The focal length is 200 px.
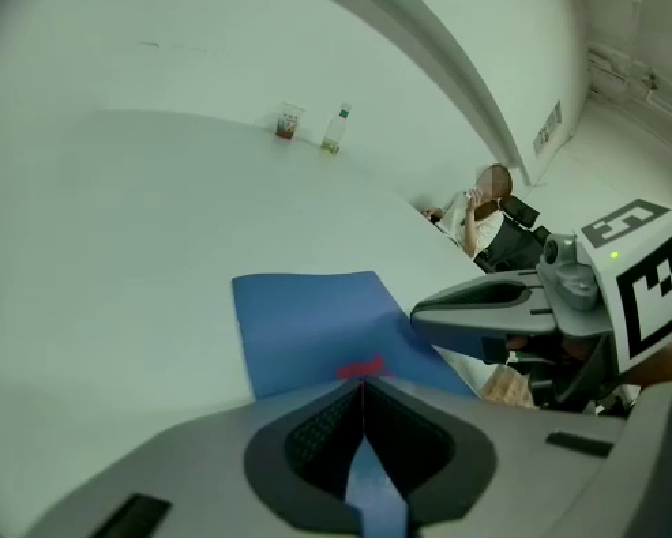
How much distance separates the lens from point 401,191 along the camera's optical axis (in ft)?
4.16

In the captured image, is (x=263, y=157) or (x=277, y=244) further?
(x=263, y=157)

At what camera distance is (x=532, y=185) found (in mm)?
1810

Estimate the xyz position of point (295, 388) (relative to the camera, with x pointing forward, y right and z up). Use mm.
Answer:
(112, -26, -71)

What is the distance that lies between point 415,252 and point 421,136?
3.513 feet

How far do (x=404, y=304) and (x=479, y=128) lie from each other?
1.66m

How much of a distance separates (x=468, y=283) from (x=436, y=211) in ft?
4.18

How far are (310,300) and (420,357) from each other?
111 mm

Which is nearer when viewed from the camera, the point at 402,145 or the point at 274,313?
the point at 274,313

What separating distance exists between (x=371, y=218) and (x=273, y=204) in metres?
0.18

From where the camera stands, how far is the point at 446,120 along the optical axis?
98.5 centimetres

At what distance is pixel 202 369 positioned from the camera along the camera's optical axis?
0.325ft

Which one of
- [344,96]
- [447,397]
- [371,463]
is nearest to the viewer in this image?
[447,397]

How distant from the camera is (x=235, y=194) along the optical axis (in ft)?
0.84

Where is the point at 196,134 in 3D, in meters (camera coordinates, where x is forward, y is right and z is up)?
(0.400, -0.335, 0.317)

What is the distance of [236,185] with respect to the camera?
0.27 m

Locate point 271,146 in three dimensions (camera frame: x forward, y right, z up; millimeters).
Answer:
(517, -181, 334)

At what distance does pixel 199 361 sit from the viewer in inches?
4.00

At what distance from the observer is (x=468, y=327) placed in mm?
115

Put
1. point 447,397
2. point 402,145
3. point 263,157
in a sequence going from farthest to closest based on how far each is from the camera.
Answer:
point 402,145 → point 263,157 → point 447,397

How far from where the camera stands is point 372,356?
15.0 centimetres

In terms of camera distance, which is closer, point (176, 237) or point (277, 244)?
point (176, 237)

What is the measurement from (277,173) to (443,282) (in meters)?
0.35
